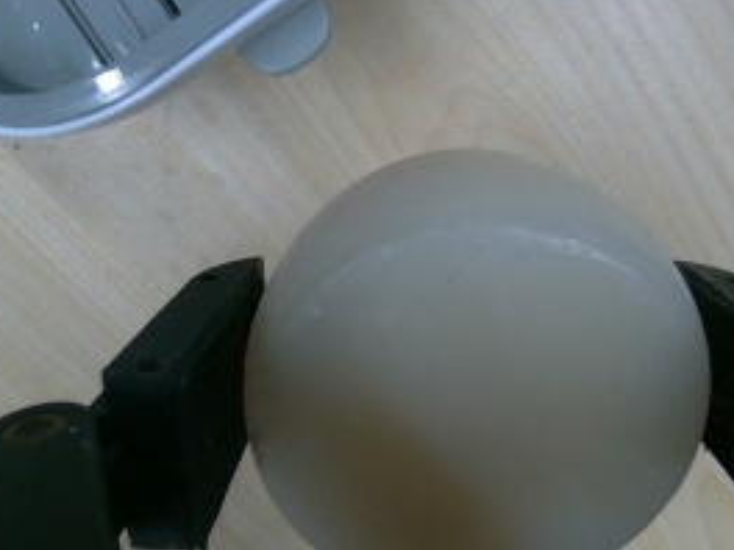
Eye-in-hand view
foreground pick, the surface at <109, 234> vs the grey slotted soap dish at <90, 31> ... the grey slotted soap dish at <90, 31>
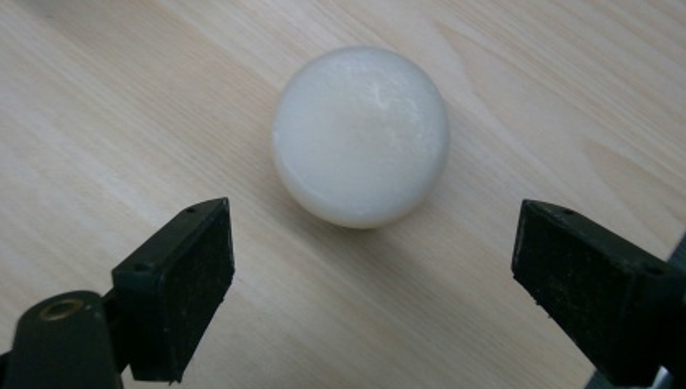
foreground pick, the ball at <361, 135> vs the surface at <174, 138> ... the ball at <361, 135>
